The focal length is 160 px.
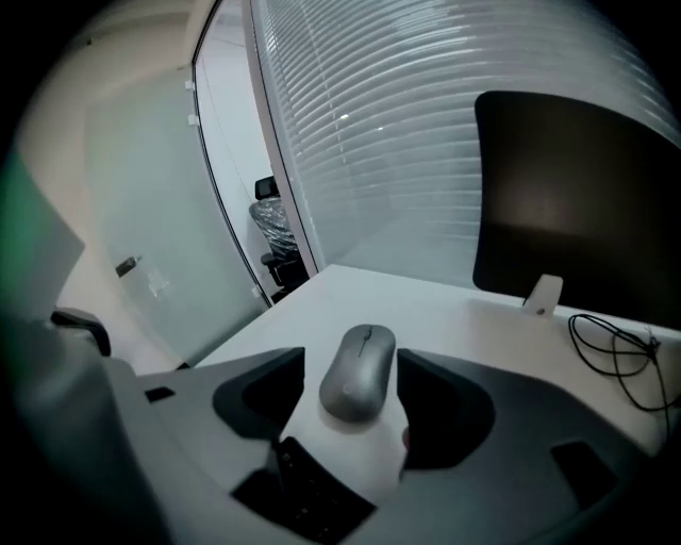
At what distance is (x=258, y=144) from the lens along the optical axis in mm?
1192

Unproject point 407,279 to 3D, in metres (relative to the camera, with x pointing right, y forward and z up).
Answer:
(0.116, 0.280, -0.013)

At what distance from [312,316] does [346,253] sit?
18.6 centimetres

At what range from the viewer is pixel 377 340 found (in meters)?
0.167

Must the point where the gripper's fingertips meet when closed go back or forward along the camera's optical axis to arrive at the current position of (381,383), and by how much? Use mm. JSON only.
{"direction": "forward", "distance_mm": 20}

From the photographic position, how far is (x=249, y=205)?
127.7 cm

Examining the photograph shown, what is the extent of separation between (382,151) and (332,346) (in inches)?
11.72

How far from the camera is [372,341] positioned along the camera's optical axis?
0.547ft

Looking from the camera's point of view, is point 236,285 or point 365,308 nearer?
point 365,308

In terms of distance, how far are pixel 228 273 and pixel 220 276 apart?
0.201ft

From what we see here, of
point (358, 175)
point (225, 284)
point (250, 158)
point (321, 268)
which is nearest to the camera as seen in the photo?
point (358, 175)

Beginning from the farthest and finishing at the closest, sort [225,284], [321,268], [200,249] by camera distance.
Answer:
[225,284], [200,249], [321,268]

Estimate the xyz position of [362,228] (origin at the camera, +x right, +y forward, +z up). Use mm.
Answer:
(39, 318, 89)

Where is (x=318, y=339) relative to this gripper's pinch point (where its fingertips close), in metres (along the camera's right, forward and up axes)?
(-0.027, 0.104, -0.039)

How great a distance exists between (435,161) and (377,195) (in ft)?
0.360

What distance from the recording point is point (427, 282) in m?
0.258

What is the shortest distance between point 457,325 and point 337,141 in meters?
0.356

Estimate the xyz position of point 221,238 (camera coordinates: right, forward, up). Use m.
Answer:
(-0.884, 0.999, 0.242)

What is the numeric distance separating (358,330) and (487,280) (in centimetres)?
18.5

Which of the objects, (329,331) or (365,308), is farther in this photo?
(365,308)

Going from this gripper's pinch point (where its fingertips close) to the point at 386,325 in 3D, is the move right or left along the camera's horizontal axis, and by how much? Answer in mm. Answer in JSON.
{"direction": "right", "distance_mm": 65}

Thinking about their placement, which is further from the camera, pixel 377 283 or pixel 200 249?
pixel 200 249

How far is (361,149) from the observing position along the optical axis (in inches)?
9.29

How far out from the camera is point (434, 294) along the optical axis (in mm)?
229

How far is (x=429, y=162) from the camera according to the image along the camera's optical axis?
0.184 metres

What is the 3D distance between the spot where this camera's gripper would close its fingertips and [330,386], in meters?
0.064

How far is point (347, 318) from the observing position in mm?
233
